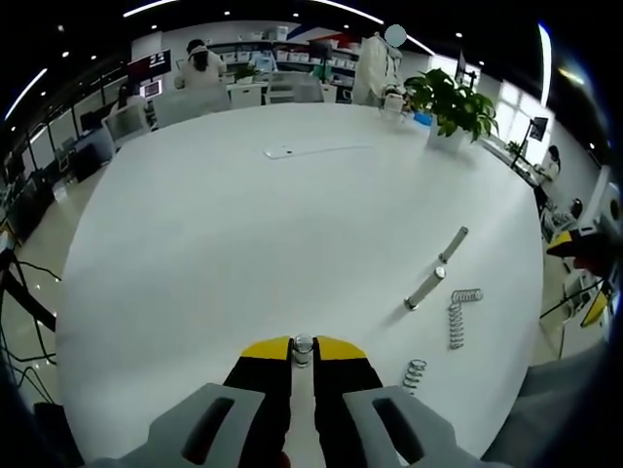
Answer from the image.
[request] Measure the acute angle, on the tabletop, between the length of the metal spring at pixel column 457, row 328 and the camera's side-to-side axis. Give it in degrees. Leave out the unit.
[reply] 77
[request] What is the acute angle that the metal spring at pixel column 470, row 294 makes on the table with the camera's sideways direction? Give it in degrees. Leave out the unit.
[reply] 3
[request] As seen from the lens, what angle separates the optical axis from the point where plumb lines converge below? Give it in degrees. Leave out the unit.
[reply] 45
